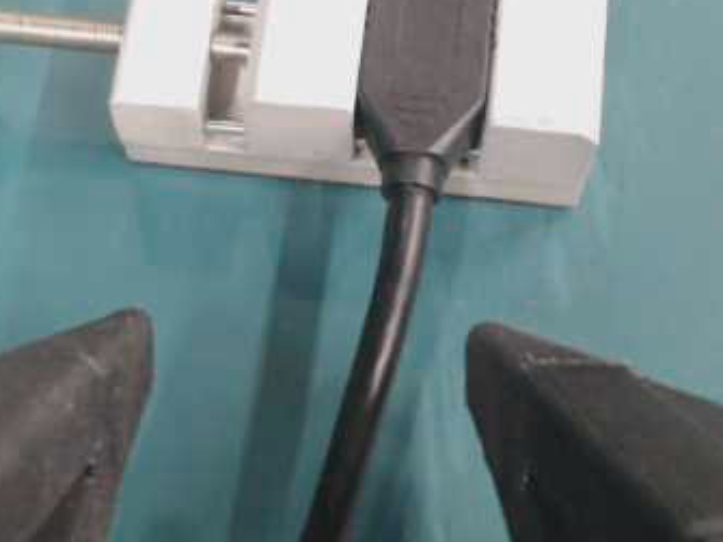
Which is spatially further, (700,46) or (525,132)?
(700,46)

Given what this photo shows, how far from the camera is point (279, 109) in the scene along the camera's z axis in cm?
15.7

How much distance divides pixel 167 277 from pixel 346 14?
0.04 meters

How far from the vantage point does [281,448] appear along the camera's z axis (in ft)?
0.56

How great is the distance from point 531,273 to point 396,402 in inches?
0.98

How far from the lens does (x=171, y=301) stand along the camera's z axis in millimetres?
176

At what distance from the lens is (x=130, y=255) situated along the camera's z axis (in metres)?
0.18

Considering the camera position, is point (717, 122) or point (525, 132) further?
point (717, 122)

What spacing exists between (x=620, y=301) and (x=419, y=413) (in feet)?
0.10

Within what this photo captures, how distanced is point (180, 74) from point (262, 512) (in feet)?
0.18

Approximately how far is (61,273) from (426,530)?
2.25 inches

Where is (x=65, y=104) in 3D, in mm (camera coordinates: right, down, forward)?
(-40, -23, 186)

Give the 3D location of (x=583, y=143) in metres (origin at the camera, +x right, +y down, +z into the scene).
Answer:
(0.025, -0.014, 0.157)

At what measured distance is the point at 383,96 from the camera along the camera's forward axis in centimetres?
15.5

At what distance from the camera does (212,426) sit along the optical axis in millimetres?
171

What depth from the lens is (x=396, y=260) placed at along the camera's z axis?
0.501 feet

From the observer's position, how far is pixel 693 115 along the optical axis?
0.19m

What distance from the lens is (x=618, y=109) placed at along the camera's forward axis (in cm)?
18.8

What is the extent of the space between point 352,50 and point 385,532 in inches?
2.27

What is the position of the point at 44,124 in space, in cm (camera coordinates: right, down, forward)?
(-4.3, -2.0, 18.5)
